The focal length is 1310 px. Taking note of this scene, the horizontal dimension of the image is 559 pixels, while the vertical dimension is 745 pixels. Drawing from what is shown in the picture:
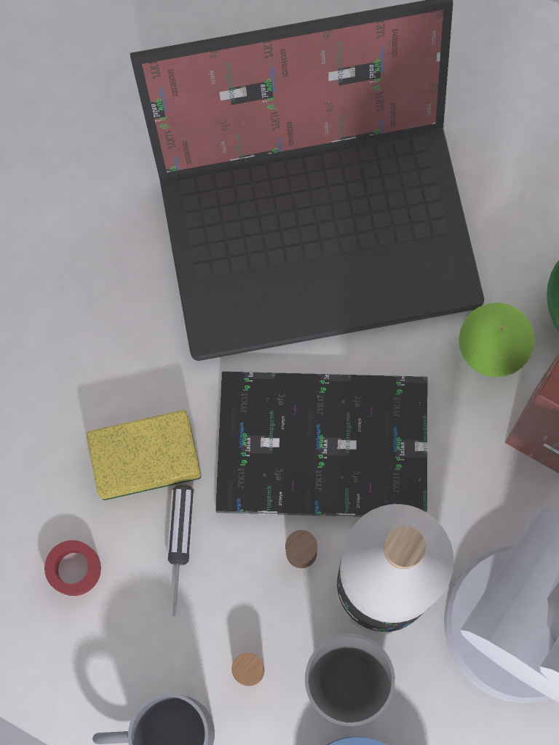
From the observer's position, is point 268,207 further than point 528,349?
Yes

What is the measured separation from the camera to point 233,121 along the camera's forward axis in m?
1.298

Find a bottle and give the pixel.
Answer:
(393, 568)

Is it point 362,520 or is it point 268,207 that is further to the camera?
point 268,207

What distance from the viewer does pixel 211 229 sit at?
1.340 meters

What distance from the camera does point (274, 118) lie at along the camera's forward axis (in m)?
1.304

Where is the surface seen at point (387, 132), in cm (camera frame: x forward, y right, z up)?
(135.8, 11.2, 24.9)

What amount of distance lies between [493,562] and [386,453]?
147 mm

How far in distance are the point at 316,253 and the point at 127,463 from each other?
0.287 m

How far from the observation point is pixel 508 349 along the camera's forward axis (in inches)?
49.16

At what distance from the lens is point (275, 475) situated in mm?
1273

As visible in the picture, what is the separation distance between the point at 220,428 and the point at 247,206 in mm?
236

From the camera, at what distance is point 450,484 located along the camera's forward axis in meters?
1.280

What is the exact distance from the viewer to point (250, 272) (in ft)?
4.359

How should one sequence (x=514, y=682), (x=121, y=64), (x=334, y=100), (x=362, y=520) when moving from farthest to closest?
1. (x=121, y=64)
2. (x=334, y=100)
3. (x=514, y=682)
4. (x=362, y=520)

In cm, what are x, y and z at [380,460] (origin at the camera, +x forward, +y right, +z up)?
(127.5, 9.8, -8.6)

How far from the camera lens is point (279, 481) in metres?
1.271

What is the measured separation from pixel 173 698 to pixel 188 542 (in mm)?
147
